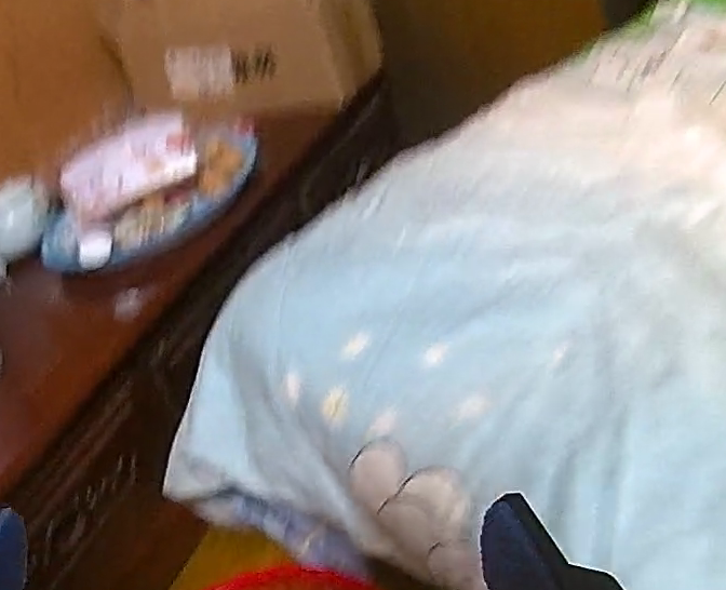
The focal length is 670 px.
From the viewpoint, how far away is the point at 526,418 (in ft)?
0.927

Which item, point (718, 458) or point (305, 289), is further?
point (305, 289)

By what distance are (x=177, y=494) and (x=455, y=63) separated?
0.869 metres

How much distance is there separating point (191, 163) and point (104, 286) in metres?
0.187

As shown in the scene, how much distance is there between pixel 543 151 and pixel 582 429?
0.805 ft

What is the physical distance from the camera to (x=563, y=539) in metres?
0.234

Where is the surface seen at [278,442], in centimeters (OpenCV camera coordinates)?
(-5.2, 9.2, 40.8)

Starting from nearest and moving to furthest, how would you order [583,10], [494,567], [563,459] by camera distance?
[494,567] → [563,459] → [583,10]

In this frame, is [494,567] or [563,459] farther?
[563,459]

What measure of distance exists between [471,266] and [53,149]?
2.924ft

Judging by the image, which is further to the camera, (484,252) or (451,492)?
(484,252)

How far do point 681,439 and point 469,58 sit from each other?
94.4 cm

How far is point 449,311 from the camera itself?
0.350 m

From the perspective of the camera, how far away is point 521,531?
0.099 metres

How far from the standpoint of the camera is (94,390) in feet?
1.952

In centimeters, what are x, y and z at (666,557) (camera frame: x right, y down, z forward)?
(11.4, 9.2, 21.2)

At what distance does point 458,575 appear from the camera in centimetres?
26.5

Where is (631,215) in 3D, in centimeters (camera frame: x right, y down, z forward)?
(15.9, -4.7, 36.7)

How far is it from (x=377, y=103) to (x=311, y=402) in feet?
2.707

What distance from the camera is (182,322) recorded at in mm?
702

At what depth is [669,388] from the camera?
267mm

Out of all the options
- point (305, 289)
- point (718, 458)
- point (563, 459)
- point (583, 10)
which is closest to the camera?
point (718, 458)

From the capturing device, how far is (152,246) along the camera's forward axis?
2.417 feet
